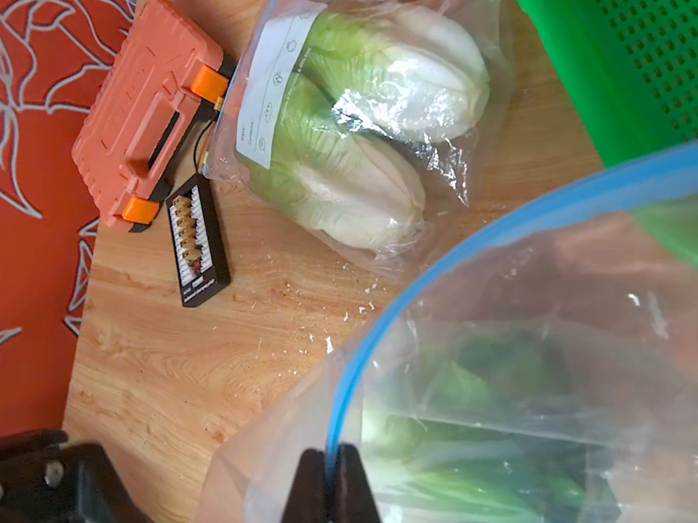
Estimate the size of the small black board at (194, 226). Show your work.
Real size ≈ 14.5 cm
Edges: (187, 181), (207, 299)
Apparent size = √((207 − 187)² + (299 − 181)²) = 120 px
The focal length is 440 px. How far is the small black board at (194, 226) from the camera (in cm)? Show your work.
Depth = focal length × real size / apparent size = 440 × 14.5 / 120 = 53.2 cm
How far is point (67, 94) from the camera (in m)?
0.712
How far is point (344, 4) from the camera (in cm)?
34.8
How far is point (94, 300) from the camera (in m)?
0.683
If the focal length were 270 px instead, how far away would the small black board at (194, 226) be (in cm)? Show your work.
Depth = focal length × real size / apparent size = 270 × 14.5 / 120 = 32.6 cm
